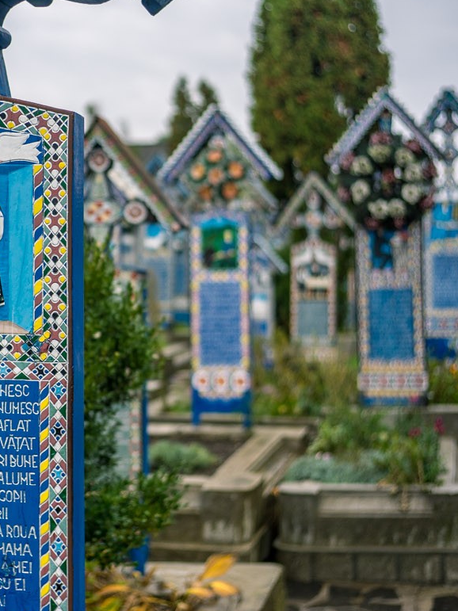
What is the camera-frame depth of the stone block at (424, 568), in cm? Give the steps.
Edges: (396, 568), (444, 567)
Real span parallel to the image plane ≈ 37.9 cm
Span in pixels = √((444 − 396)² + (568 − 567)²) = 48 px
Focal length ≈ 1030 px
Distance from the camera = focal length × real span / span in pixels = 1030 × 37.9 / 48 = 813.3 cm
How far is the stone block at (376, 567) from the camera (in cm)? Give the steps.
Edges: (354, 567), (397, 567)
Real span parallel to the image plane ≈ 34.0 cm
Span in pixels = 397 − 354 = 43 px
Distance from the camera = focal length × real span / span in pixels = 1030 × 34.0 / 43 = 814.4 cm
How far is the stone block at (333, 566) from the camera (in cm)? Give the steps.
Edges: (307, 566), (357, 566)
Real span parallel to the image plane ≈ 40.8 cm
Span in pixels = 357 − 307 = 50 px
Distance from the camera = focal length × real span / span in pixels = 1030 × 40.8 / 50 = 840.5 cm
